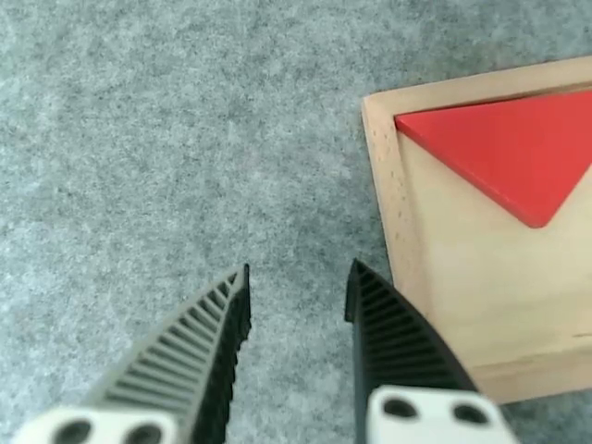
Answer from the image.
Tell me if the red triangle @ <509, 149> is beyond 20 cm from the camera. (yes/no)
no
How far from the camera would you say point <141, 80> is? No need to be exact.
18 cm
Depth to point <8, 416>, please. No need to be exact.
17 cm
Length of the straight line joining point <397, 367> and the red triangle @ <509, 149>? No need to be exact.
11 cm
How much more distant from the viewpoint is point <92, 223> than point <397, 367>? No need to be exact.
9 cm
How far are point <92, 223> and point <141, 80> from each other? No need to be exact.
6 cm
